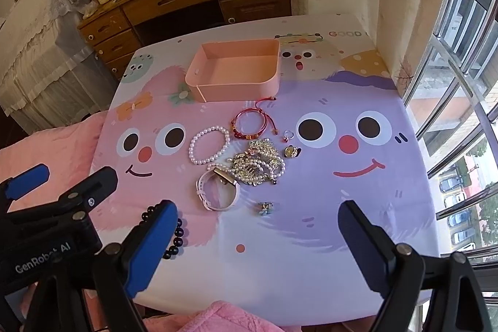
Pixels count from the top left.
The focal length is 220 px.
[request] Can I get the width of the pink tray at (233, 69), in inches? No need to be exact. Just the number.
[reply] 7
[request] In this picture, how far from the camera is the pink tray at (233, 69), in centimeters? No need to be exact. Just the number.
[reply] 45
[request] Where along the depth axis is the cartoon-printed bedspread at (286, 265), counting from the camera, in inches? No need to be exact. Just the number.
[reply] 11
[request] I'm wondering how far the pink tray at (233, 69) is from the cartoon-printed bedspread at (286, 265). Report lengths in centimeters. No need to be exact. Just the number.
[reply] 38
